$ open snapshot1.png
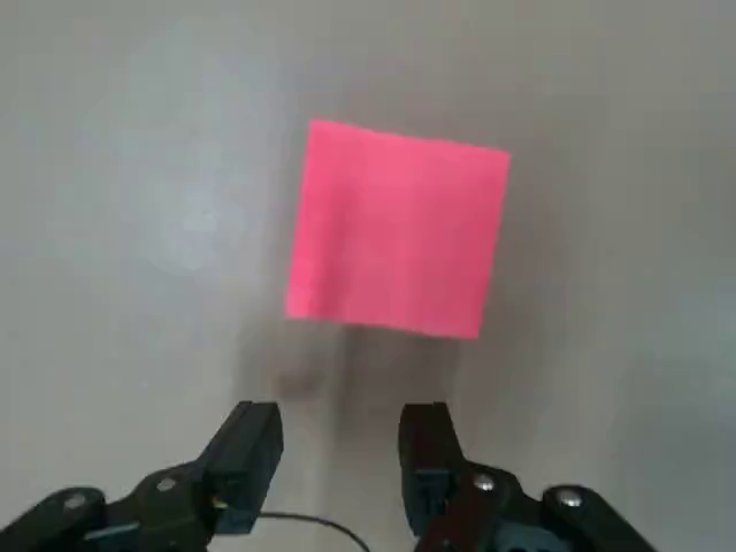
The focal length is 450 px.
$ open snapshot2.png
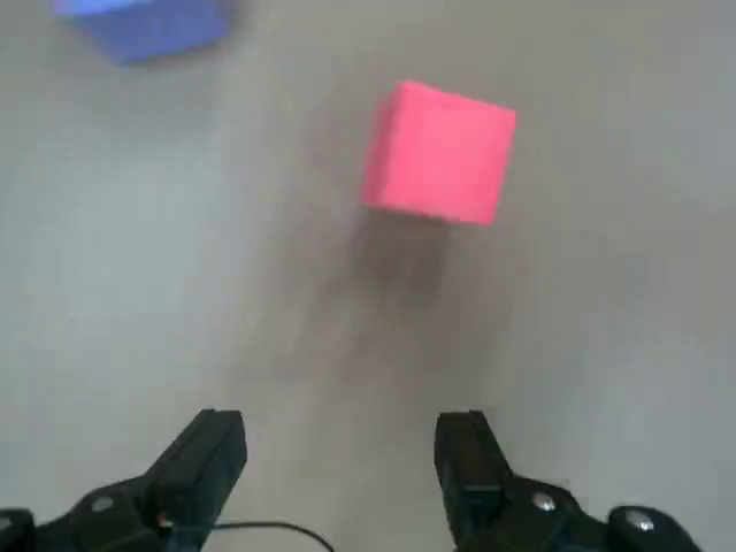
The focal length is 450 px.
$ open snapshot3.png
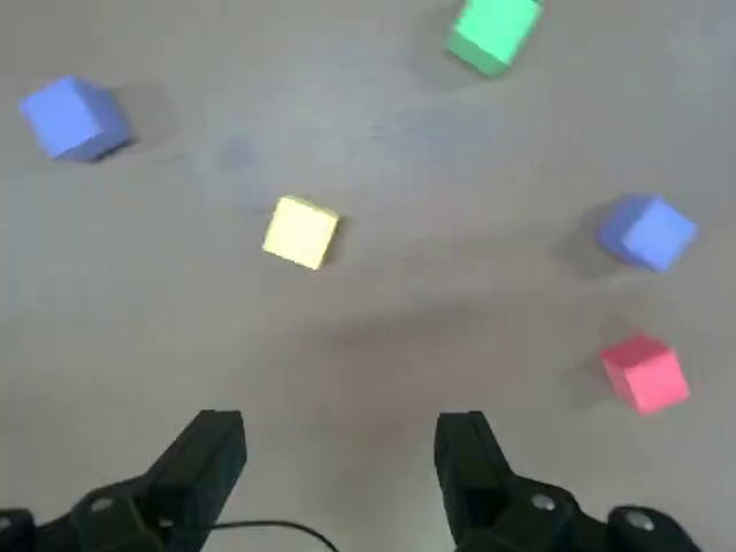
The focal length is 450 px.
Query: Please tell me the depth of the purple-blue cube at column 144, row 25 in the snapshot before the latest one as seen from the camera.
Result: 20.5cm
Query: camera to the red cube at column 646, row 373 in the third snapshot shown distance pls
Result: 50.6cm
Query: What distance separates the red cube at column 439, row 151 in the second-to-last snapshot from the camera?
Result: 22.7cm
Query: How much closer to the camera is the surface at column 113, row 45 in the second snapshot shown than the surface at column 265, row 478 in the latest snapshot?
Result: 37.6cm
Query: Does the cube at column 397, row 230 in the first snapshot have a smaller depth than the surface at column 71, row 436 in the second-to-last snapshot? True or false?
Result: true
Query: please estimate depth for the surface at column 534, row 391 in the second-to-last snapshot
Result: 33.2cm
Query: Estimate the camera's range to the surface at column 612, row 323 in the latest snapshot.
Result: 55.3cm
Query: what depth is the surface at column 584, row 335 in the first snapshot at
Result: 20.8cm
